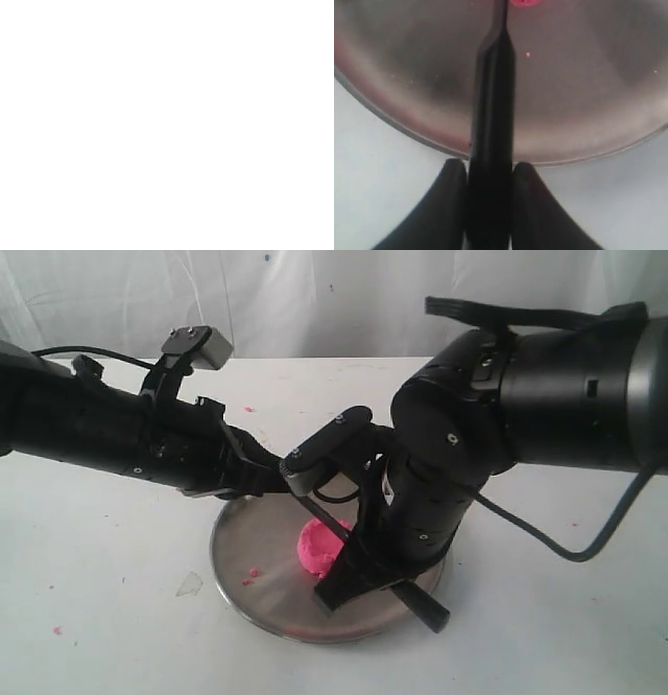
Of the surface at (614, 157) and the plate at (402, 58), which one is farther from the camera? -> surface at (614, 157)
Now find how far the surface at (619, 80) is from the surface at (539, 78). Report lengths in inches. -> 1.8
How far away from the viewer does the surface at (440, 96) sit in inches? -> 7.7
